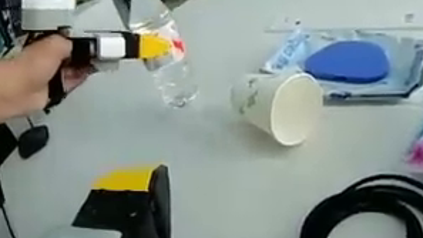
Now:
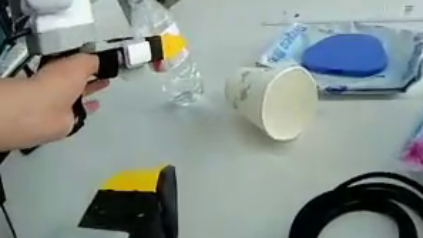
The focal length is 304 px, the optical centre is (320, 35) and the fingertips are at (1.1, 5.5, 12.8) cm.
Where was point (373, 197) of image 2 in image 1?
[381, 198]
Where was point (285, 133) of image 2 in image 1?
[292, 138]
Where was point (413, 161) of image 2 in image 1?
[418, 164]
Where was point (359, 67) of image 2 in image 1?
[362, 74]
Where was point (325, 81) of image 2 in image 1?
[329, 88]
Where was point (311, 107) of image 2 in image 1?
[317, 113]
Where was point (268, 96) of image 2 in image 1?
[276, 103]
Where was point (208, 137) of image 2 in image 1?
[215, 142]
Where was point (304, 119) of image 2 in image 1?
[310, 124]
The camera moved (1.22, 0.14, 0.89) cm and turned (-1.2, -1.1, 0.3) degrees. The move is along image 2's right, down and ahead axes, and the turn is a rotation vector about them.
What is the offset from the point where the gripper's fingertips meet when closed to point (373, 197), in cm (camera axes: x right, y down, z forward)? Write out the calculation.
Same point in image 1: (381, 198)
Lens distortion: too large to triangulate
Estimated depth ≈ 21.1 cm
Right of the camera ≈ 4.2 cm
Down from the camera ≈ 12.7 cm
Offset = (right, down, depth) - fingertips = (4.2, 12.7, 21.1) - (1.1, 5.5, 12.8) = (3.1, 7.2, 8.3) cm
Between the fingers? no
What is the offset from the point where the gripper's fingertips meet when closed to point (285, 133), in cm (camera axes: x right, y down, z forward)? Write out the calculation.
Same point in image 1: (292, 138)
Lens distortion: small
Without the rotation = (292, 138) rotated by (1.2, 1.1, -0.3) degrees = (299, 131)
Shift in x = 299 - 285 = 14 px
Pixels from centre = 299 - 320 = -21 px
Depth = (focal length * move right - pixels from centre * move ahead) / shift = (304 * 1.22 - (-21) * 0.89) / 14 = (370.88 - (-18.69)) / 14 = 389.57 / 14 = 27.8 cm
Right of the camera ≈ -3.3 cm
Down from the camera ≈ 9.4 cm
Offset = (right, down, depth) - fingertips = (-3.3, 9.4, 27.8) - (1.1, 5.5, 12.8) = (-4.4, 3.9, 15.0) cm
Between the fingers? no
